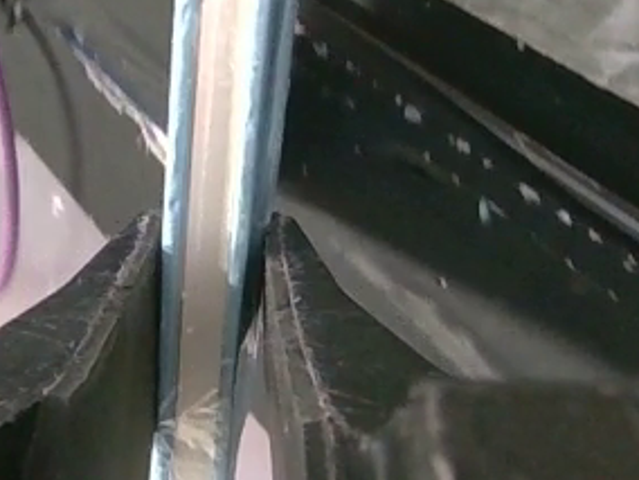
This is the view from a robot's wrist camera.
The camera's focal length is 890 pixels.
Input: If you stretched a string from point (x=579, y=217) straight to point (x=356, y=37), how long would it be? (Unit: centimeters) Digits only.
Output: 8.2
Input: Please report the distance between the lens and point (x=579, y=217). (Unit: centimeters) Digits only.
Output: 20.3
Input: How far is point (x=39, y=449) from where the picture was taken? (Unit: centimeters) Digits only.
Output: 5.9
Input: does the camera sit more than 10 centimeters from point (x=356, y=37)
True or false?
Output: true
